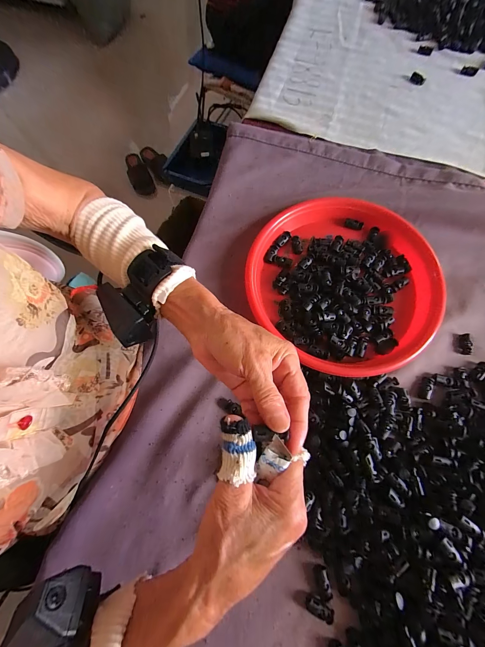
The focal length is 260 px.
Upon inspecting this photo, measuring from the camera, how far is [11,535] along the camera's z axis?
19.3 centimetres

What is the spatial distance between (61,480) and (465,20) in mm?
995

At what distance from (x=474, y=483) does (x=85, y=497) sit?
422mm

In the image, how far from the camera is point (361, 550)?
25.5 centimetres

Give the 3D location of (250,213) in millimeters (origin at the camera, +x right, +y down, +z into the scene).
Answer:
(13, -174, 408)

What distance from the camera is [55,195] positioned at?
238 millimetres

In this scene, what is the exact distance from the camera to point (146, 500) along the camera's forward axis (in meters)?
0.298

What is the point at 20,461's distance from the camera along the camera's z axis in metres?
0.192

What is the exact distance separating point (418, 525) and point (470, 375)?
0.188 m

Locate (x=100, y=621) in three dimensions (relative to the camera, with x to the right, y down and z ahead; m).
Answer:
(-0.095, 0.199, 0.172)

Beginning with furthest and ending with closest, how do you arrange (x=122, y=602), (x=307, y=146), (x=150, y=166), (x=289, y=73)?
1. (x=150, y=166)
2. (x=289, y=73)
3. (x=307, y=146)
4. (x=122, y=602)

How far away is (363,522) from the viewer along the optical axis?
0.862 feet

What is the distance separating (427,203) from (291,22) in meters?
0.530

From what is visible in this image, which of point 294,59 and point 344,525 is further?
point 294,59

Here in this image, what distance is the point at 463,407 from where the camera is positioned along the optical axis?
306mm

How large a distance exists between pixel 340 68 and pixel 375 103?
0.113 m

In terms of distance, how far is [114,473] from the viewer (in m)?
0.303

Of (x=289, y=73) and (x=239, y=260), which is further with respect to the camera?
(x=289, y=73)

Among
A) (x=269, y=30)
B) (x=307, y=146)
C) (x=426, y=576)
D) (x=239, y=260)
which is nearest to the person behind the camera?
(x=426, y=576)

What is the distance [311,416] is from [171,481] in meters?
0.180

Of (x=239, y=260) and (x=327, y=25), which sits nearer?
(x=239, y=260)

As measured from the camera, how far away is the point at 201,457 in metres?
0.310

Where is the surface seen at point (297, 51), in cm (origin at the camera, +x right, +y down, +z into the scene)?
(11.5, -56.4, 53.3)
